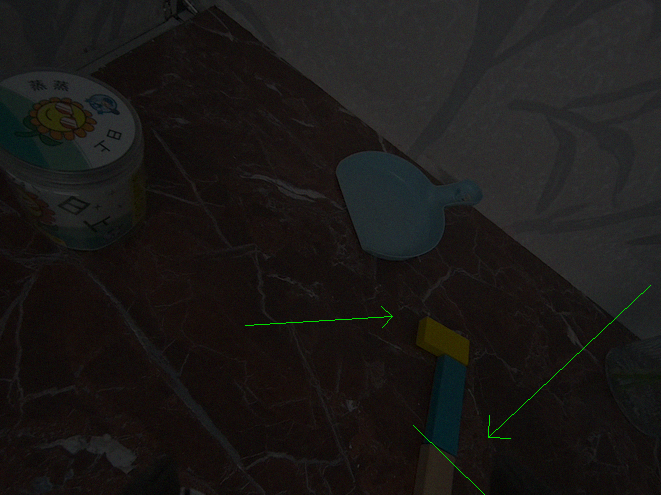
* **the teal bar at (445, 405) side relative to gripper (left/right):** Right.
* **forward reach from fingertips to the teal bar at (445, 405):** 183 millimetres.
